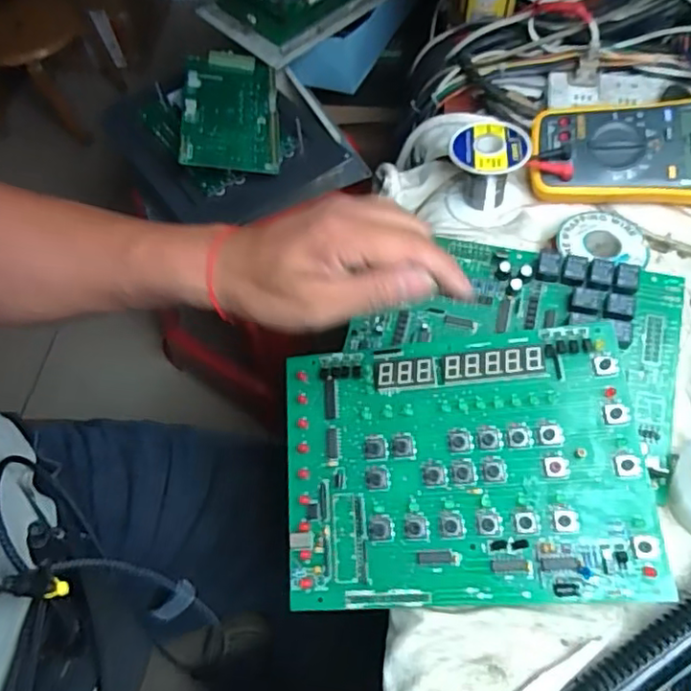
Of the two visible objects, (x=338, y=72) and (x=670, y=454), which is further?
(x=338, y=72)

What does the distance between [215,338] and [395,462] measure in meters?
0.687

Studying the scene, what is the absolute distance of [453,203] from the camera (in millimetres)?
532

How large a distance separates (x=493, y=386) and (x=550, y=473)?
6.2 centimetres

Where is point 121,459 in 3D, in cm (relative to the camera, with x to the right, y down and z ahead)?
(-20.4, 10.2, 55.7)

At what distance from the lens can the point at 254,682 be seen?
2.852ft

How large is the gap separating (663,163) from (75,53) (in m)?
1.500

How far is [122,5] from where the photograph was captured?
142.5 centimetres

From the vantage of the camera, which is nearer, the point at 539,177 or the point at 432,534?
the point at 432,534

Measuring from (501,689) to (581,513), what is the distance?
105mm

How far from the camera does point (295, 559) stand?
0.396 metres

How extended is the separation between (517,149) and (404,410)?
0.773ft

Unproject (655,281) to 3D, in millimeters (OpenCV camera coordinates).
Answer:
(222, -47, 438)

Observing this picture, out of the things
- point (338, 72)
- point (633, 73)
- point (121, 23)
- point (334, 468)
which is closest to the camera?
point (334, 468)

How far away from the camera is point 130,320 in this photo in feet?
3.872

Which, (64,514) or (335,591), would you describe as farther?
(64,514)

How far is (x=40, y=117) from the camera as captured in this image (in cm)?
143.2

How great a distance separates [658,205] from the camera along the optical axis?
20.20 inches

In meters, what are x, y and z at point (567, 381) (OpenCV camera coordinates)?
(0.139, 0.022, 0.389)

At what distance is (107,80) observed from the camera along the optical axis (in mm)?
1613

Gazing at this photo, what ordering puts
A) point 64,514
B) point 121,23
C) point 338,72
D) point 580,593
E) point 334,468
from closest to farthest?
point 580,593, point 334,468, point 64,514, point 338,72, point 121,23

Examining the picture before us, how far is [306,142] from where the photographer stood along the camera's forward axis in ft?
2.525

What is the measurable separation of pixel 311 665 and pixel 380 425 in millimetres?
619
